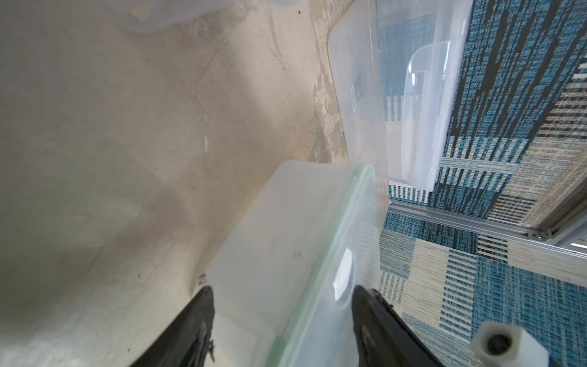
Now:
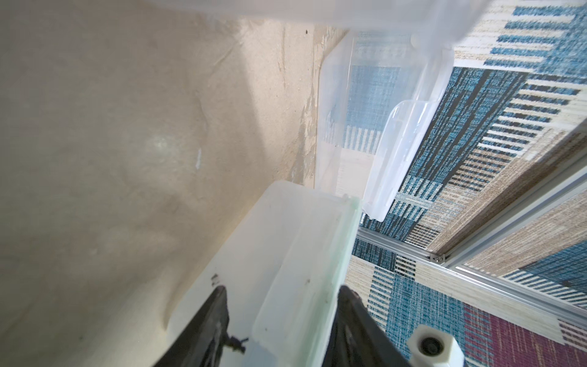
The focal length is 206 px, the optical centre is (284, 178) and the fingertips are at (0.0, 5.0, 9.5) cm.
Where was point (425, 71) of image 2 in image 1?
[441, 5]
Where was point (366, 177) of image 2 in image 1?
[400, 144]
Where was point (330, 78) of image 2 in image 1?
[343, 50]
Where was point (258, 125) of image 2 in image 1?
[261, 110]
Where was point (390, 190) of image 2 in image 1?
[431, 153]
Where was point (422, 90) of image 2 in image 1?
[438, 29]
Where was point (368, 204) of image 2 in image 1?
[409, 174]
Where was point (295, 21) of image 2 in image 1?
[280, 6]
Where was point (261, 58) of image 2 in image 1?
[251, 50]
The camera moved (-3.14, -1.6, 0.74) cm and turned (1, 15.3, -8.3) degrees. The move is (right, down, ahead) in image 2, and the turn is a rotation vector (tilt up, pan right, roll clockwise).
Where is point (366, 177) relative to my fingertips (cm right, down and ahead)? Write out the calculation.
Same point in image 1: (400, 144)
Lens distortion: small
With the camera's turn undone = (400, 144) rotated by (-1, -15.3, 8.3) degrees = (339, 163)
Disparity in x = 339 - 366 = -27 px
Pixels from centre = 339 - 284 = 55 px
Depth = (focal length * move right - pixels from centre * move ahead) / disparity = (206 * (-3.14) - 55 * 0.74) / (-27) = (-646.84 - 40.7) / (-27) = -687.54 / (-27) = 25.5 cm
Right of the camera = (x - centre x) * depth / focal length = (366 - 284) * 25.5 / 206 = 10.2 cm
Down from the camera = (y - centre y) * depth / focal length = (177 - 178) * 25.5 / 206 = -0.1 cm
Offset = (right, down, depth) - fingertips = (10.2, -0.1, 25.5) - (0.0, 5.0, 9.5) = (10.2, -5.1, 16.0) cm
Between the fingers? no
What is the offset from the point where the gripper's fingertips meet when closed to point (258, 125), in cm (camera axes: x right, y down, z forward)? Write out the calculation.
Same point in image 1: (261, 110)
Lens distortion: small
With the camera's turn undone = (261, 110) rotated by (-1, -15.3, 8.3) degrees = (213, 103)
Disparity in x = 213 - 258 = -45 px
Pixels from centre = 213 - 284 = -71 px
Depth = (focal length * move right - pixels from centre * move ahead) / disparity = (206 * (-3.14) - (-71) * 0.74) / (-45) = (-646.84 - (-52.54)) / (-45) = -594.3 / (-45) = 13.2 cm
Right of the camera ~ -1.7 cm
Down from the camera ~ -3.2 cm
Offset = (right, down, depth) - fingertips = (-1.7, -3.2, 13.2) - (0.0, 5.0, 9.5) = (-1.7, -8.2, 3.7) cm
Between the fingers? no
